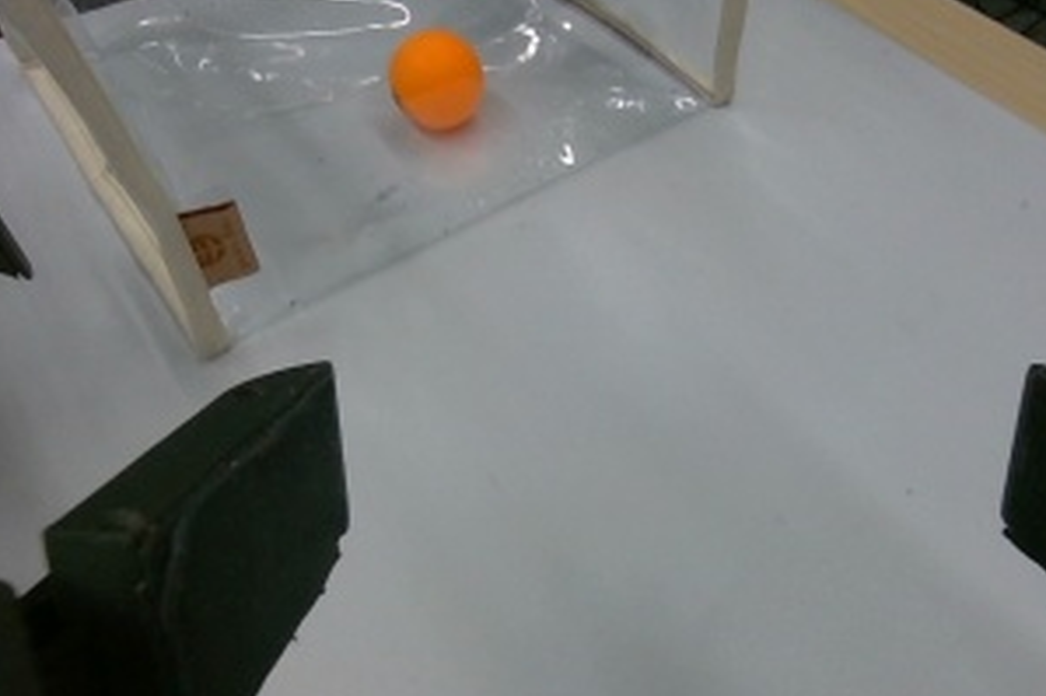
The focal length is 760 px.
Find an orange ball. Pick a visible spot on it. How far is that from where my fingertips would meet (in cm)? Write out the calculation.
Where the fingertips would meet: at (671, 396), depth ≈ 11.2 cm
Orange ball: at (435, 64), depth ≈ 31.2 cm
Ahead = object depth - fingertip depth = 31.2 - 11.2 = 20.0 cm
Right of the fingertips ≈ -8.1 cm
Down from the fingertips ≈ -12.5 cm
Total distance = √(ahead² + right² + down²) = √(20.0² + (-8.1)² + (-12.5)²) = 24.9 cm
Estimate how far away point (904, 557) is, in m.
0.232
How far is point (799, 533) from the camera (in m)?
0.235
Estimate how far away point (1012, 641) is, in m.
0.218
